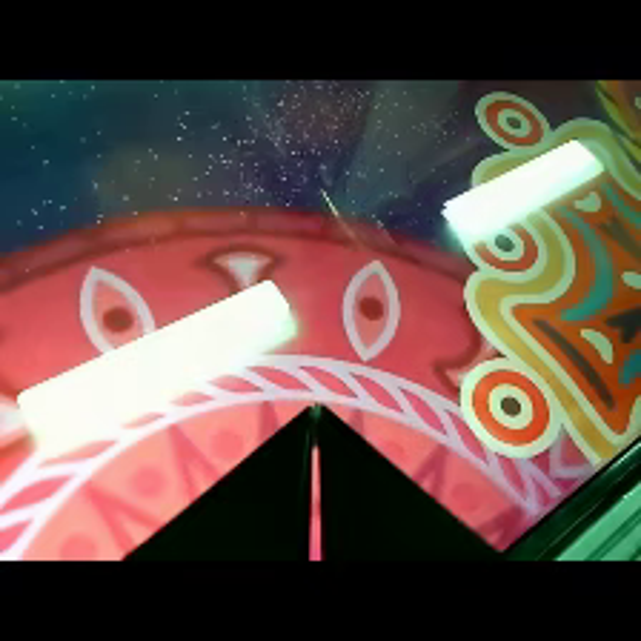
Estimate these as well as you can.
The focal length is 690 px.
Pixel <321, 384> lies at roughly 21.2 in from the camera.
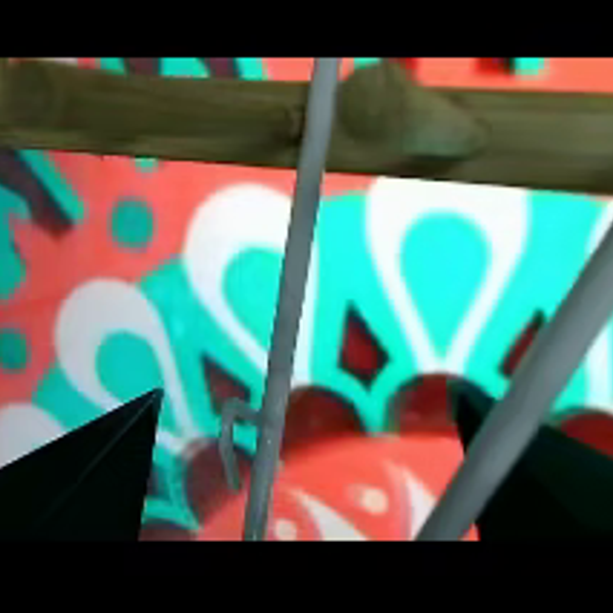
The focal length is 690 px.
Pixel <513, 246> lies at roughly 6.4 in from the camera.
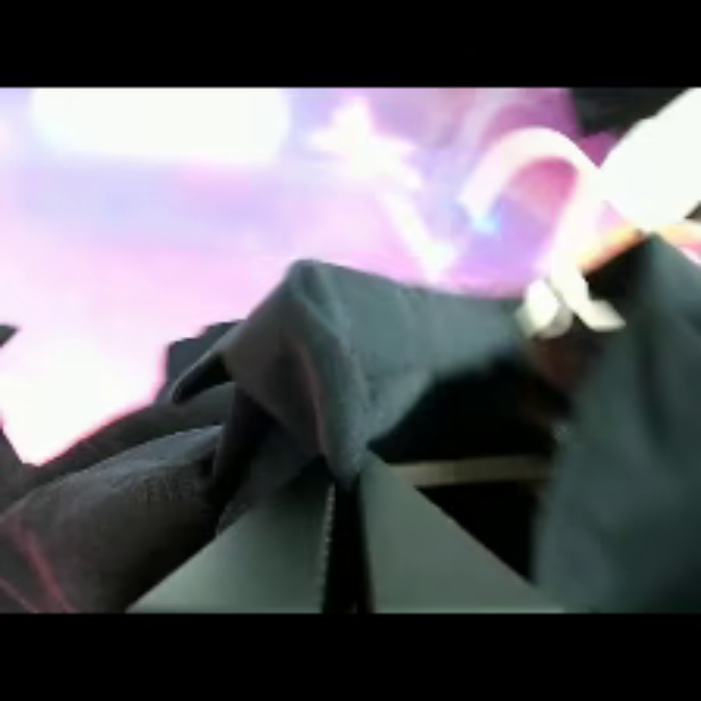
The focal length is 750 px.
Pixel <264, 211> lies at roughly 27.5 in from the camera.
